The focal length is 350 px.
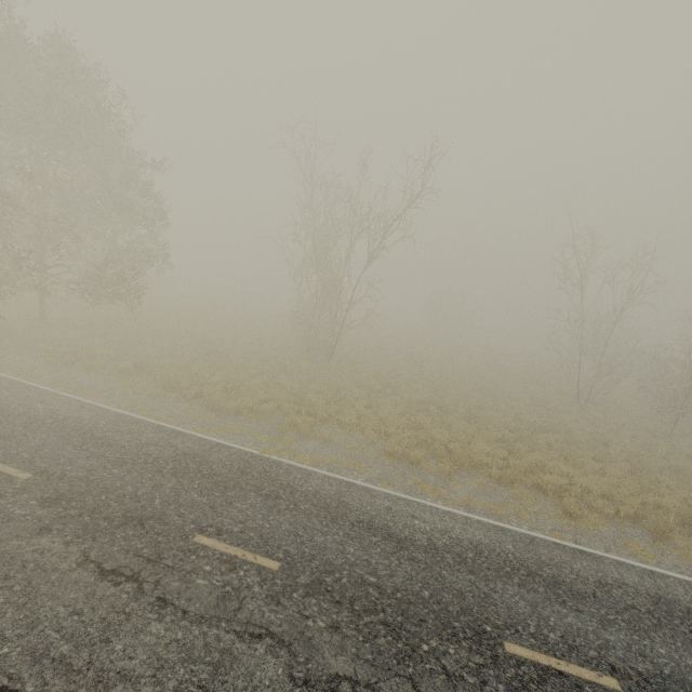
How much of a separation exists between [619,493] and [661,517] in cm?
118

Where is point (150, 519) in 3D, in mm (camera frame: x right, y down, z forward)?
(-3955, 3517, 7012)

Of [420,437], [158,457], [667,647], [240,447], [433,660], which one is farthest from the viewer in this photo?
[420,437]

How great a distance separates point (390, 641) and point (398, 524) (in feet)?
9.43

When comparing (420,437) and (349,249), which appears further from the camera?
(349,249)

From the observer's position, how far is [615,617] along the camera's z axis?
6.83 meters

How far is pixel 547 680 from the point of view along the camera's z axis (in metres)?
5.41

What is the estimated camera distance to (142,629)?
5.06 m

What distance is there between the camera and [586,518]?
10.6m

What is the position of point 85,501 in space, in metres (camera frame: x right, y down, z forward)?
(-5.38, 3.21, 7.16)

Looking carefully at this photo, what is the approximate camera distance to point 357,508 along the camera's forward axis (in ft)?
28.3

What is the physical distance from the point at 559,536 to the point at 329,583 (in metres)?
6.70

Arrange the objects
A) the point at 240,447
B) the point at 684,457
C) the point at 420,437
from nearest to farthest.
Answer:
the point at 240,447 < the point at 420,437 < the point at 684,457

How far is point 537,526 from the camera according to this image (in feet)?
31.8

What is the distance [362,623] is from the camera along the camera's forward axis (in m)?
5.75

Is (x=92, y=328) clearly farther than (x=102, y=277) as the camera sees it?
Yes

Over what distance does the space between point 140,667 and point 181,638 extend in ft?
1.79

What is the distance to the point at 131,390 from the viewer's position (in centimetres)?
1301

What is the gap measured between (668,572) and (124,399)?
16.8 metres

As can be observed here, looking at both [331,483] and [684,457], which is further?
[684,457]

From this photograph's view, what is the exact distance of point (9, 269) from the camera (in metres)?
15.2

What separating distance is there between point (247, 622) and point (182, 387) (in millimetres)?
10273
